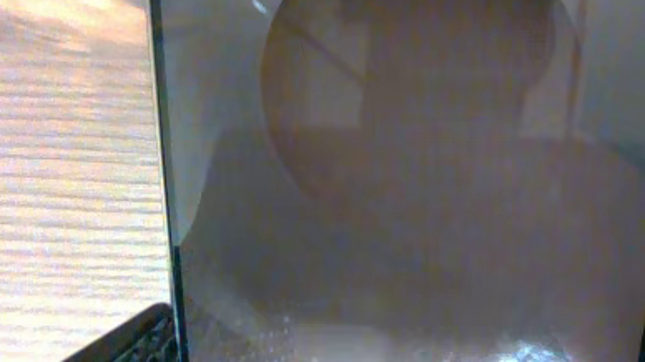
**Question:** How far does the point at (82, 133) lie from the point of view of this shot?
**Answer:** 142 millimetres

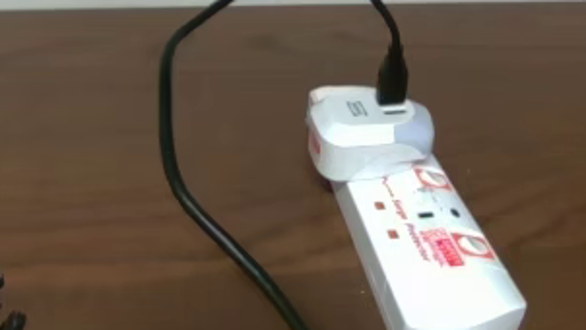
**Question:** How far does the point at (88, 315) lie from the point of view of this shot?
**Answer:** 302 millimetres

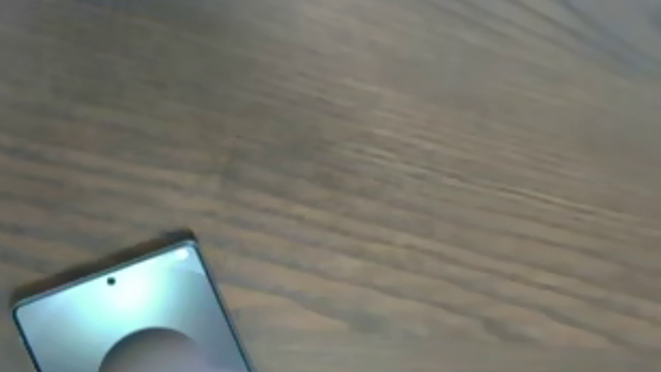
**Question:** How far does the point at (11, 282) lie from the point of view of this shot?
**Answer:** 303 millimetres

